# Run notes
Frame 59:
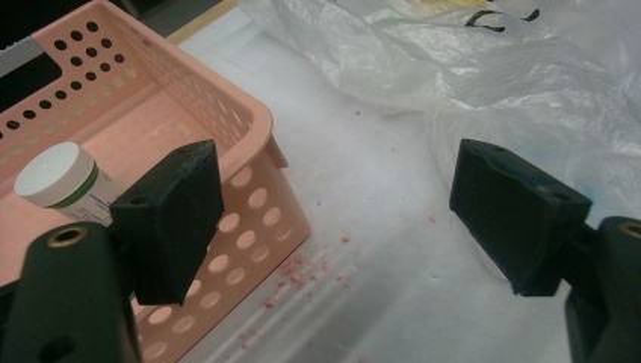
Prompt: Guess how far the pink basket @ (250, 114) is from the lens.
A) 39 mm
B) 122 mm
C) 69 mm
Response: B)

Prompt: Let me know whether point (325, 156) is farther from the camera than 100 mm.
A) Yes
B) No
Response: A)

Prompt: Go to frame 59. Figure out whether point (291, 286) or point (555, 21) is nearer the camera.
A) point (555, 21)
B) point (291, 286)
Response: B)

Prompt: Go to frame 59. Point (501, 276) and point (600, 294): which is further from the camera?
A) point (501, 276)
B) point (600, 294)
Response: A)

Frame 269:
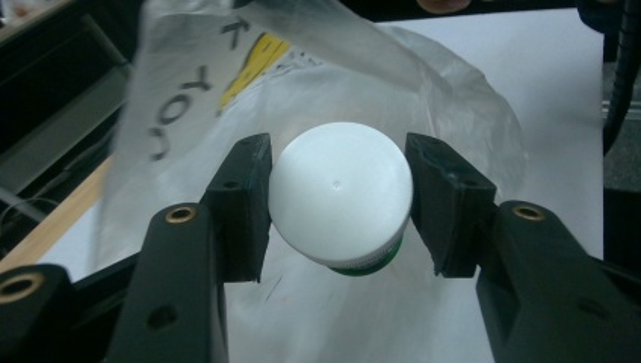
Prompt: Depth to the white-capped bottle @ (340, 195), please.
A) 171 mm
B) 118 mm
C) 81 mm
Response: C)

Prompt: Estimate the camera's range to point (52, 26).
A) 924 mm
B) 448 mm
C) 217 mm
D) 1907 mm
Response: A)

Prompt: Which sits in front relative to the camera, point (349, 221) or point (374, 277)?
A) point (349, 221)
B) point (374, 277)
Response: A)

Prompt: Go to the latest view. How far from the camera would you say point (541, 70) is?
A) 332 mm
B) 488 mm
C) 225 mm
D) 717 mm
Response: A)

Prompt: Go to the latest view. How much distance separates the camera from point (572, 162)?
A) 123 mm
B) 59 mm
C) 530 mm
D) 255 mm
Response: D)

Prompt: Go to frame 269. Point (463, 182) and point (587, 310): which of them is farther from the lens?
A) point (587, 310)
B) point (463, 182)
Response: B)

